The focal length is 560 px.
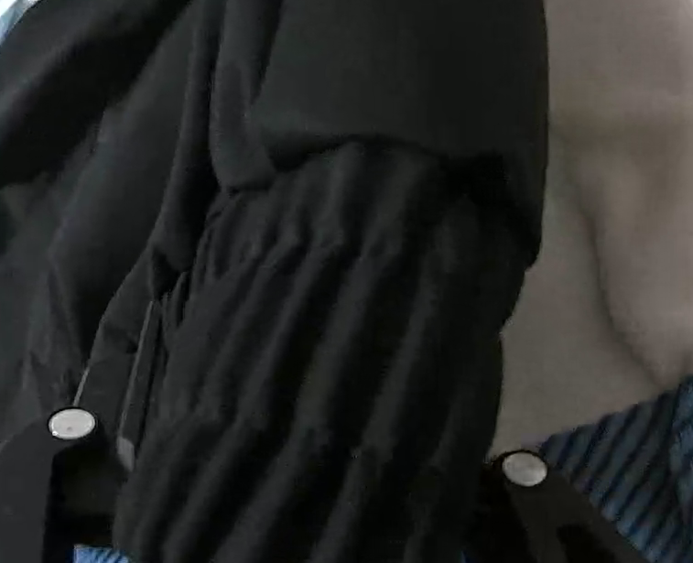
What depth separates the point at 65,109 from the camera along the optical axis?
12.83 inches

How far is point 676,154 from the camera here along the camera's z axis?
128mm

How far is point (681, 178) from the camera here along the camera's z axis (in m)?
0.126

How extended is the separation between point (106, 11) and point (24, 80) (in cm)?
8.9

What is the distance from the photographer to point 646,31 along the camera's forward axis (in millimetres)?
138

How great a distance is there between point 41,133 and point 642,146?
1.192 feet

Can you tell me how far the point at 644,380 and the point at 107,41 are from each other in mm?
326

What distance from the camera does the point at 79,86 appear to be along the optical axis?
31.4 cm

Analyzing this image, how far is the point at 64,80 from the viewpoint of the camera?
30.9 cm

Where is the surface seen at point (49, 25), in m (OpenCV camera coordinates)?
(-0.211, -0.182, 0.329)

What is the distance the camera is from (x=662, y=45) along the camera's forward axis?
0.134 meters

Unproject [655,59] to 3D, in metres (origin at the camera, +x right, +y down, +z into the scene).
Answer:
(0.093, -0.057, 0.135)

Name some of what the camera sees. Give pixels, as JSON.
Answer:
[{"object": "jacket", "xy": [306, 119]}]

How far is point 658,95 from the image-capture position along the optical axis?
5.27 inches
